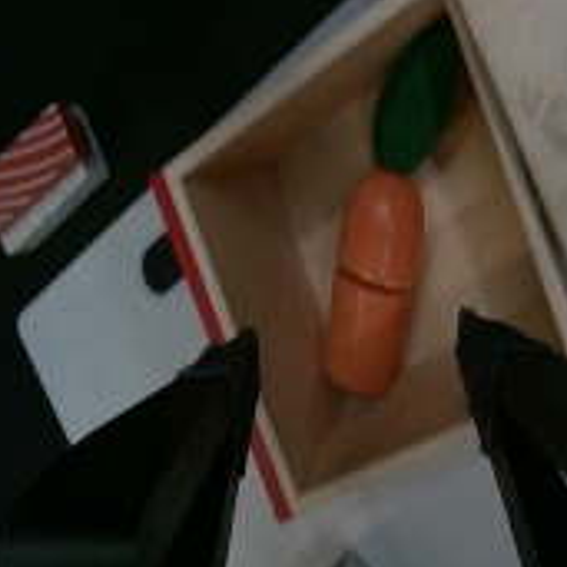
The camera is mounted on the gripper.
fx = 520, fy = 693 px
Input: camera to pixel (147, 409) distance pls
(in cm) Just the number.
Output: 10.3
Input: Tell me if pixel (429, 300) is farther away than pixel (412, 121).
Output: Yes.
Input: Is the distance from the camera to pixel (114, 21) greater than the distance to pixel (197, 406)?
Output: Yes.
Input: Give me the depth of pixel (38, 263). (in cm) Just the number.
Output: 35.8
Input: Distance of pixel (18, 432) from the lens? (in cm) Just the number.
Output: 38.3
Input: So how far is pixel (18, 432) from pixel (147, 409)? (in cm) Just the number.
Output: 32.7
